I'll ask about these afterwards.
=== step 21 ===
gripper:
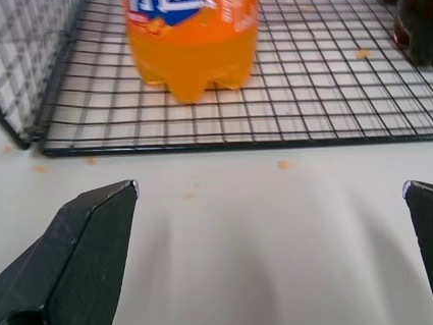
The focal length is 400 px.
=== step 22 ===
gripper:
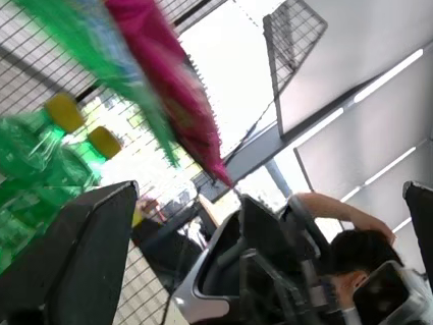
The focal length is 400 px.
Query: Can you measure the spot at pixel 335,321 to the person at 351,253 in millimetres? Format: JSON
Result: {"result_mm": 51}
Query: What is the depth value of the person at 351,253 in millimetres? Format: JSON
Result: {"result_mm": 268}
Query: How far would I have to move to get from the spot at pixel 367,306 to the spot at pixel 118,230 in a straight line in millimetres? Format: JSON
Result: {"result_mm": 197}
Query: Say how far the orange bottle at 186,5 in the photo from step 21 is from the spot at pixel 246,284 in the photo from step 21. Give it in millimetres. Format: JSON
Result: {"result_mm": 110}
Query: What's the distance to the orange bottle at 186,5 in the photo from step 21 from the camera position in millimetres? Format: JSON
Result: {"result_mm": 163}
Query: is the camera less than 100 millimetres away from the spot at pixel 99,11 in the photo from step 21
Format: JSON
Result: {"result": false}
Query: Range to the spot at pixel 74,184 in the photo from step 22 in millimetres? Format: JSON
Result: {"result_mm": 327}
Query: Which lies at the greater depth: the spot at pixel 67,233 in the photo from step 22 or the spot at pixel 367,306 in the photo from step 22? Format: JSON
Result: {"result": "spot at pixel 367,306 in the photo from step 22"}
